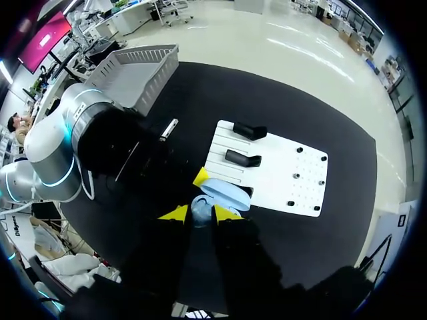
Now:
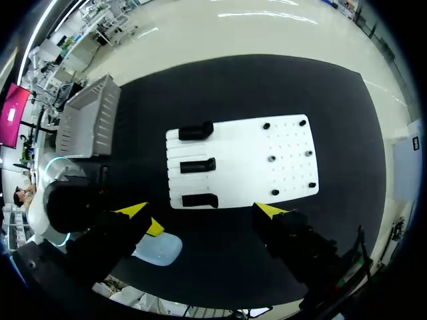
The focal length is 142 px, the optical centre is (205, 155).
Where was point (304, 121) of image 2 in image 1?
[325, 158]
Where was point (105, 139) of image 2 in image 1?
[148, 100]
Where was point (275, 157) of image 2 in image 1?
[299, 176]
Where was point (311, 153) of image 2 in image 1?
[323, 183]
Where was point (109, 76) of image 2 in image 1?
[177, 46]
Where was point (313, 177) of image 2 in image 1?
[318, 202]
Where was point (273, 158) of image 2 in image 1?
[297, 176]
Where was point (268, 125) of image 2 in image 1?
[301, 149]
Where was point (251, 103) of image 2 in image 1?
[293, 127]
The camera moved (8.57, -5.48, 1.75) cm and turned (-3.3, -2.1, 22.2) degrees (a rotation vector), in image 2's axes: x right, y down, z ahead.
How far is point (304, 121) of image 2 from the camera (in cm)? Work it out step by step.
Match in image 1: (325, 158)
Lens distortion: too large to triangulate
Estimated depth ~ 22.1 cm
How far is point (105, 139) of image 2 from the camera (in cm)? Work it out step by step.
Match in image 1: (148, 100)
Lens distortion: too large to triangulate
Estimated depth ~ 30.3 cm
